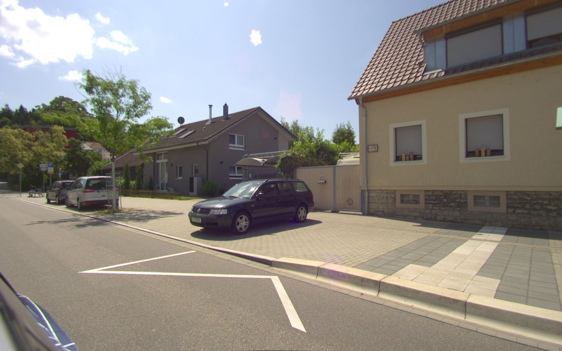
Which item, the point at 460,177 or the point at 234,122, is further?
the point at 234,122

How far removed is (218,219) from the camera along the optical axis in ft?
24.4

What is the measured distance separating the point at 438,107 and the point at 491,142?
197 centimetres

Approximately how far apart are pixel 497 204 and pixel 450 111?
10.8 feet

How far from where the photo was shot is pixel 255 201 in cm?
849

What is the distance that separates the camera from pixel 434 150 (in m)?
10.3

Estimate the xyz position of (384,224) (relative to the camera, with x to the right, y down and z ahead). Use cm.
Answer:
(407, 182, 1101)

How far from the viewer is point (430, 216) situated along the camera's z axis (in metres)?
10.4

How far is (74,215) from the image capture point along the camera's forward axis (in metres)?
14.7

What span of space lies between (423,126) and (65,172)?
53.9 m

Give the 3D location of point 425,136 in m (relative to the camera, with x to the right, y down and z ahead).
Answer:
(5.37, -1.33, 10.55)

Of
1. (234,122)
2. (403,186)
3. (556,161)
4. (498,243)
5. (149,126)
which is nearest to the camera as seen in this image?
(498,243)

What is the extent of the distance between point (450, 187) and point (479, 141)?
1.72m

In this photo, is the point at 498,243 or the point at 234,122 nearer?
the point at 498,243

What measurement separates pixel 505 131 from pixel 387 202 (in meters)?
4.33

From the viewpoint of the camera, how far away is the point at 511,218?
352 inches

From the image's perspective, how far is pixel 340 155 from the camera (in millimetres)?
18718

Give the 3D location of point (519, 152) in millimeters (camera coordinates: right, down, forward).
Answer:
(7288, -631, 8772)

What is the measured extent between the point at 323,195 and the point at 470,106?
6.57 metres

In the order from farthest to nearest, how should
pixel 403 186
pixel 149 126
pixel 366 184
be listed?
pixel 149 126 > pixel 366 184 > pixel 403 186

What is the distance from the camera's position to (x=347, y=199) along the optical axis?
41.7 ft

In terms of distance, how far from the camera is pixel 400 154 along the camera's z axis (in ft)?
37.2
